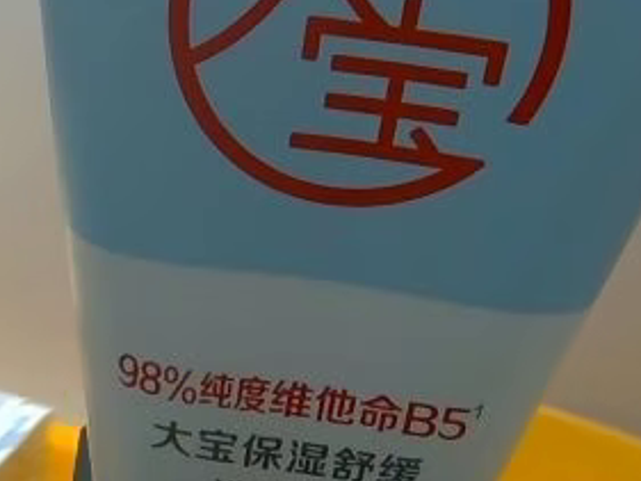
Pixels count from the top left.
Question: Who's farther from the camera here, the spot at pixel column 309, row 413 or the spot at pixel column 594, row 479?
1: the spot at pixel column 594, row 479
2: the spot at pixel column 309, row 413
Answer: 1

Question: How far does the camera sit from the tube at column 322, row 144?
1: 34 centimeters
2: 67 centimeters
3: 8 centimeters
4: 17 centimeters
Answer: 3

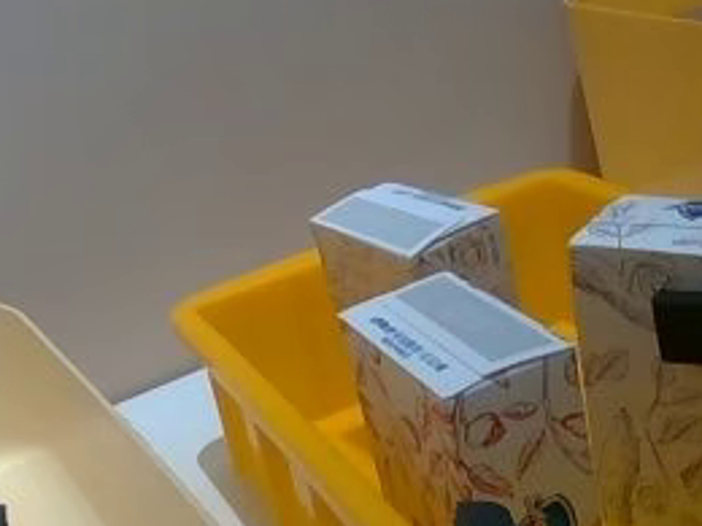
Question: Who's farther from the camera here, the spot at pixel column 538, row 343 or the spot at pixel column 676, row 76?
1: the spot at pixel column 538, row 343
2: the spot at pixel column 676, row 76
Answer: 2

Question: How far does the camera sit from the spot at pixel column 139, row 187?
1: 16 centimeters
2: 28 centimeters
3: 48 centimeters
Answer: 3

